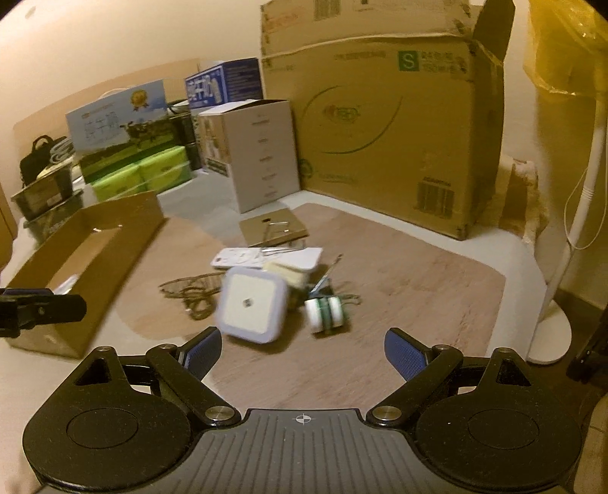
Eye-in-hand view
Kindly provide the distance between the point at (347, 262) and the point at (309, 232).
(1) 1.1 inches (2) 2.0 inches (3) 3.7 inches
(3) 3.7 inches
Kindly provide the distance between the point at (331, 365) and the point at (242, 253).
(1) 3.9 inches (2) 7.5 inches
(2) 7.5 inches
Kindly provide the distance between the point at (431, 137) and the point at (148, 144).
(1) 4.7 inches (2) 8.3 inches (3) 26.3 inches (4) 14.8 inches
(3) 26.3 inches
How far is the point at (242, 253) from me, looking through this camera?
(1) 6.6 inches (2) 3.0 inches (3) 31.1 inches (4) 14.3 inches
(4) 14.3 inches
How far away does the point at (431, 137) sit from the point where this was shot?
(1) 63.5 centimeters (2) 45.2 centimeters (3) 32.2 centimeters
(3) 32.2 centimeters
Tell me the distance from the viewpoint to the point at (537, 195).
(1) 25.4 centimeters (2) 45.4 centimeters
(2) 45.4 centimeters
